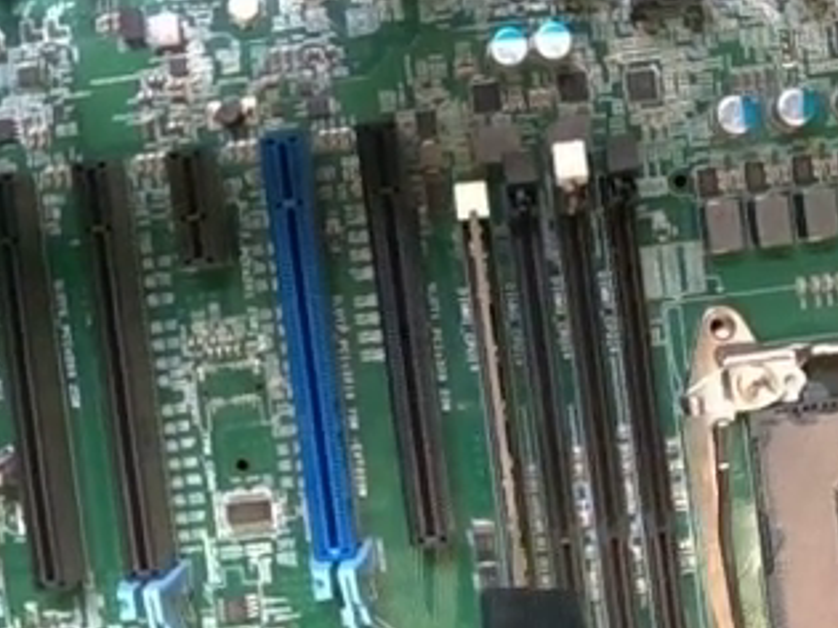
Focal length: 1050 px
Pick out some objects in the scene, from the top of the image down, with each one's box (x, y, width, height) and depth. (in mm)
- black expansion slot: [356, 122, 96, 426], 219 mm
- blue expansion slot: [261, 130, 101, 469], 222 mm
- black ram slot: [165, 146, 72, 123], 220 mm
- black expansion slot: [74, 162, 102, 413], 226 mm
- black ram slot: [505, 184, 80, 415], 221 mm
- black expansion slot: [460, 200, 77, 385], 225 mm

